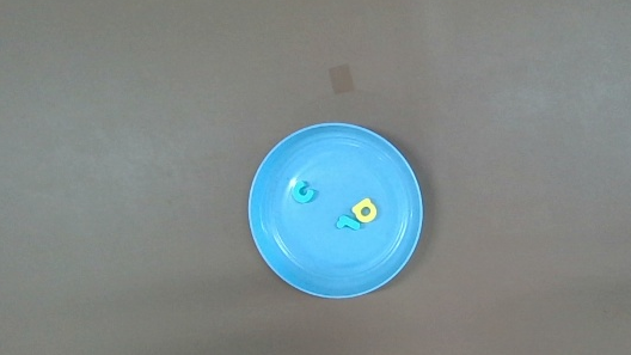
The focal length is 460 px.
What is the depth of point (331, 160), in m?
0.531
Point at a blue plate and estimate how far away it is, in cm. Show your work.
Position in the image: (326, 167)
Edges: (335, 123), (335, 297)
Apparent span = 297 − 123 = 174 px
Physical span ≈ 19.7 cm
Distance = focal length × physical span / apparent span = 460 × 19.7 / 174 = 52.1 cm
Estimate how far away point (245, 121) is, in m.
0.535
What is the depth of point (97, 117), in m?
0.543
